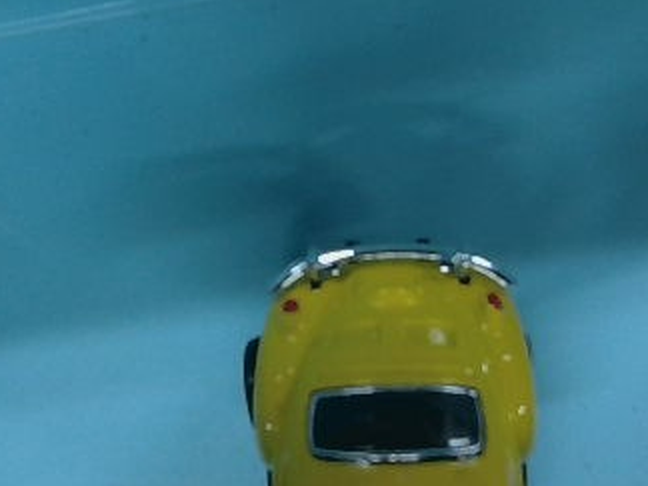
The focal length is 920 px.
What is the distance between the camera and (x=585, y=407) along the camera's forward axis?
0.184 meters

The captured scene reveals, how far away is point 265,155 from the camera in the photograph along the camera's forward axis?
179 millimetres

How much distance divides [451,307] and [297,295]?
0.084 ft

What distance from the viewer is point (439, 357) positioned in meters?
0.147

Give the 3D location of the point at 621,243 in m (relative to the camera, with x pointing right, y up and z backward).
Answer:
(0.058, 0.000, -0.179)

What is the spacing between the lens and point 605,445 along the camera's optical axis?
18.5 centimetres

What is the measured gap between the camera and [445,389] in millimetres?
144

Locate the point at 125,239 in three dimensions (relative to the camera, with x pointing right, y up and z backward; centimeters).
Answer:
(-3.9, 0.1, -18.2)

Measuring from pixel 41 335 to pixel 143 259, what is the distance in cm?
2.6

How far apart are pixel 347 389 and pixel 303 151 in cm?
5.3

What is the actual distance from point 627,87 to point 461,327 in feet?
0.199

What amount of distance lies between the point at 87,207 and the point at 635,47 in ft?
0.358

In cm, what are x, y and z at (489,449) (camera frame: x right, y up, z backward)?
(2.6, -3.2, -14.3)

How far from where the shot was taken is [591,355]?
0.599 ft

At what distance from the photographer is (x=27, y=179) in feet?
0.594

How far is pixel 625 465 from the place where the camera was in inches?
7.32

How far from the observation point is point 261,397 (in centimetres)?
15.3
